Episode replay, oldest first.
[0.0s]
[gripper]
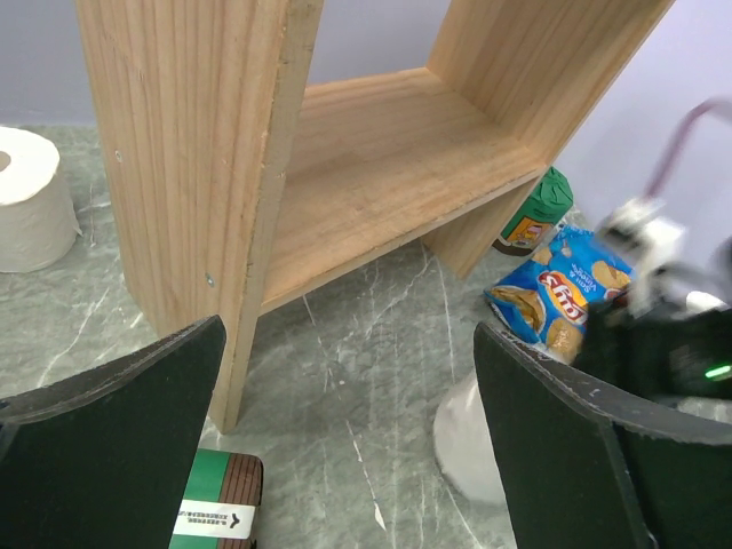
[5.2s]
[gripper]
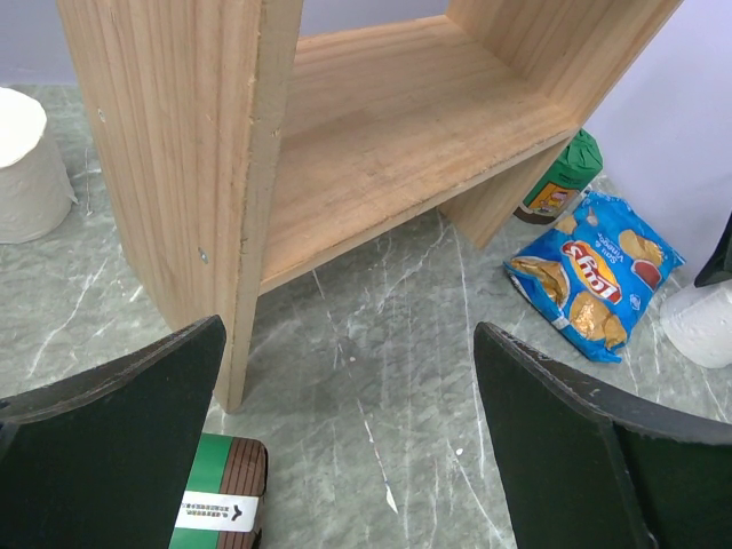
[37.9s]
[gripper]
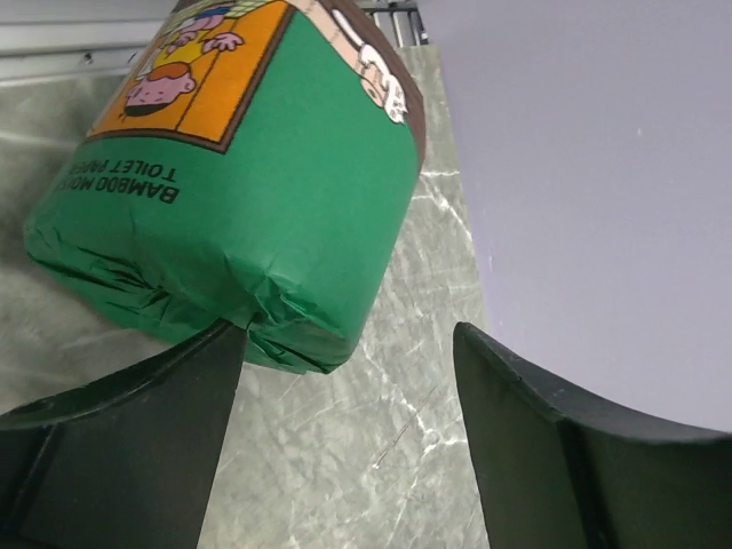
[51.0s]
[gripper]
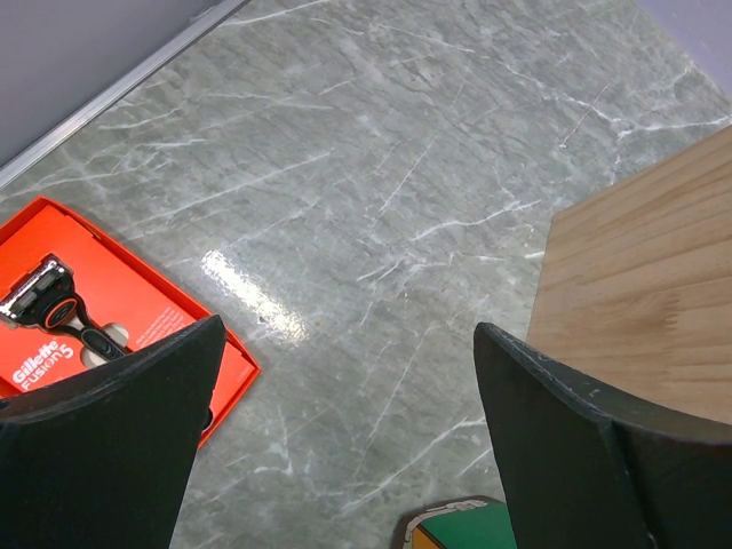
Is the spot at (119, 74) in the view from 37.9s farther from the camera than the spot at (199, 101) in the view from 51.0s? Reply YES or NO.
NO

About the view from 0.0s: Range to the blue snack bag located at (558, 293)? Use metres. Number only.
0.641

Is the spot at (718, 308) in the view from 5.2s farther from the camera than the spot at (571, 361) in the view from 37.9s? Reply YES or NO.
YES

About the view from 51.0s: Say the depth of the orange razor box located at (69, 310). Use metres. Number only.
0.267

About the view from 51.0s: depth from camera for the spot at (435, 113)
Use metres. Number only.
0.386

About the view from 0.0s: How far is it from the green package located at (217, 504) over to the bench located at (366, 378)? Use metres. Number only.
0.242

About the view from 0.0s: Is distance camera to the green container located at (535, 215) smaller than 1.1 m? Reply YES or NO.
YES

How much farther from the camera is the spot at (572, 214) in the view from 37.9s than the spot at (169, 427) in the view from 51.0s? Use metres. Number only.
0.282

